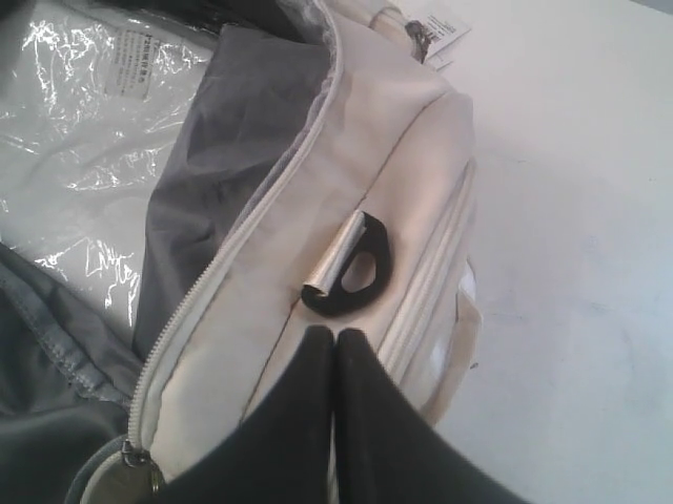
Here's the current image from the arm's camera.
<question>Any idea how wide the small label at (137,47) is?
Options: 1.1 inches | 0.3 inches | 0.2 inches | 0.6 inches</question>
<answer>1.1 inches</answer>
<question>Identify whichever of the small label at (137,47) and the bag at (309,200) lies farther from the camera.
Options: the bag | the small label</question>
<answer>the small label</answer>
